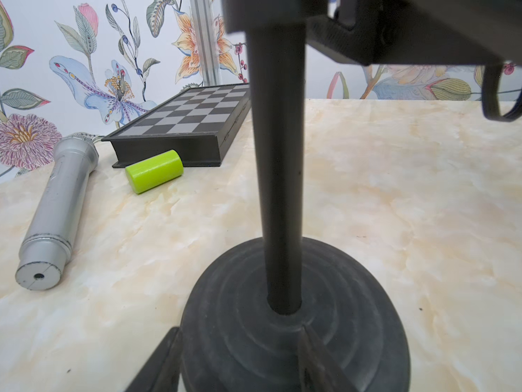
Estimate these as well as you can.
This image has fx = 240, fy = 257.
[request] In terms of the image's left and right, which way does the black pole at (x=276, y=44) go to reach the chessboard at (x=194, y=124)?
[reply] left
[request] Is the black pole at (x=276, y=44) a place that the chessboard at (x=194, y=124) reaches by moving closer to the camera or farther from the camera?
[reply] closer
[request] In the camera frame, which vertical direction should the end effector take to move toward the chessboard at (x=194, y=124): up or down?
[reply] up
